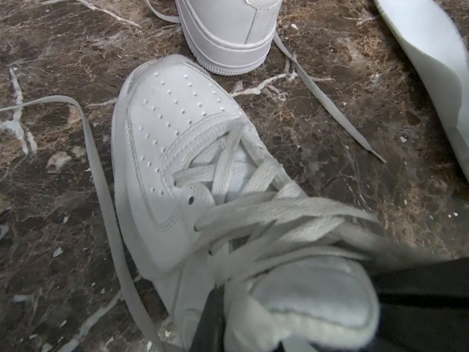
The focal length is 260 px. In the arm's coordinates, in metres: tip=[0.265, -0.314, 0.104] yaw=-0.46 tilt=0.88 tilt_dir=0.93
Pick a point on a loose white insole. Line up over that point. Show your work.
Loose white insole: pixel (443, 85)
Where the gripper would land: (201, 285)
Error right in the image ~ 0.226 m
Error up in the image ~ 0.166 m
Image right, in the arm's axes = (cos(yaw), sin(yaw)) = (cos(-0.46), sin(-0.46)) = (0.896, -0.444)
Image up, in the arm's axes = (-sin(yaw), cos(yaw)) = (0.444, 0.896)
Move = error right * image right + error up * image up = 0.226 * (0.896, -0.444) + 0.166 * (0.444, 0.896) = (0.276, 0.048) m
Target = tip + move = (0.265, -0.314) + (0.276, 0.048) = (0.541, -0.266) m
Distance to move = sqrt(0.276**2 + 0.048**2) = 0.280 m
Already lined up (within 0.02 m)? 0.280 >= 0.02, so no
